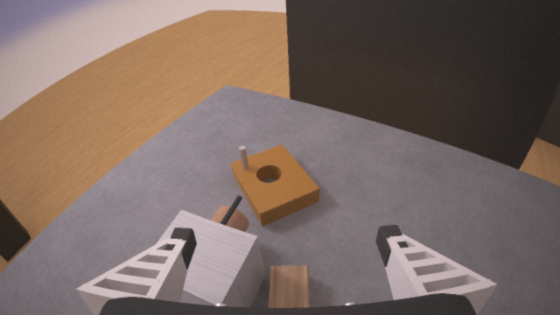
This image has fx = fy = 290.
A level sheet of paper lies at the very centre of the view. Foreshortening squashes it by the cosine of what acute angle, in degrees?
49
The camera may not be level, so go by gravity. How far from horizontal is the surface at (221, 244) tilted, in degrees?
0
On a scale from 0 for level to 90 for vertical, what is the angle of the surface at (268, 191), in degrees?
0
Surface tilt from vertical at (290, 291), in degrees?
90
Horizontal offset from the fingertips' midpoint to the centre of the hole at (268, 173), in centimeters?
14
